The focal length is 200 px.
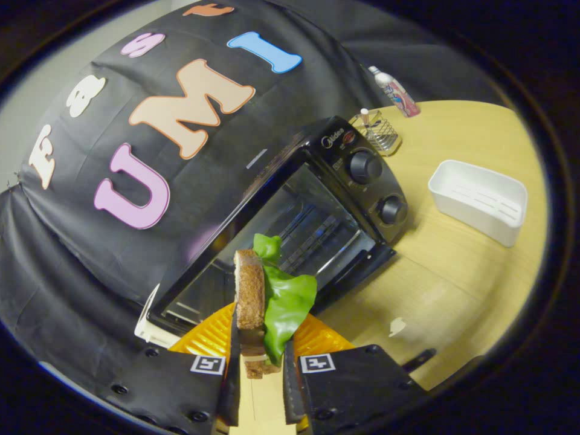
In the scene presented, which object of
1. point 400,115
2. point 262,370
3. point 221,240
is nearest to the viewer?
point 262,370

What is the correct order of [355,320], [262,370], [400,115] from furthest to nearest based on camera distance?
1. [400,115]
2. [355,320]
3. [262,370]

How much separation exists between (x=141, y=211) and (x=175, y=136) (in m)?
0.310

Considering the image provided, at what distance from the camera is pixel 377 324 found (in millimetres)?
159

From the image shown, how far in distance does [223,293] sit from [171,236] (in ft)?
1.512

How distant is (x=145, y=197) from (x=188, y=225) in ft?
0.620

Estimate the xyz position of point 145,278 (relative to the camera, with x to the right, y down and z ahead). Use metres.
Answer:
(-0.580, 0.283, 0.611)

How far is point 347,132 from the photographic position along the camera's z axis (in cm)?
14.0

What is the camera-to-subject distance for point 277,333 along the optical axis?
8.6 cm

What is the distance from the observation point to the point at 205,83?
442mm

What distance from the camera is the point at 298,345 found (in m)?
0.078

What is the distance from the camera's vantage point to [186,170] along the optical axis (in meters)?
0.536

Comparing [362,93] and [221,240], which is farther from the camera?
[362,93]

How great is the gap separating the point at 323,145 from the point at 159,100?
61.8 centimetres

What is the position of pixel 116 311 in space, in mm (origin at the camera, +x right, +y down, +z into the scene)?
(-676, 433, 469)

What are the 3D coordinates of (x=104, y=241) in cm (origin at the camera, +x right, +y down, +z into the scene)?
(-71.3, 10.2, 51.3)

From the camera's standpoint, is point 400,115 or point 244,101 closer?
point 400,115

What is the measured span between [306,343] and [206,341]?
0.163 ft

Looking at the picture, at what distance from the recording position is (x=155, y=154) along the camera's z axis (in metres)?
0.480

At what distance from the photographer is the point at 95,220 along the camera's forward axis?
0.479 m

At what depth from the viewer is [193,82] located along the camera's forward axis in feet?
1.402

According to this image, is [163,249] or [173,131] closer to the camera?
[173,131]

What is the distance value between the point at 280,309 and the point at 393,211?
0.138m
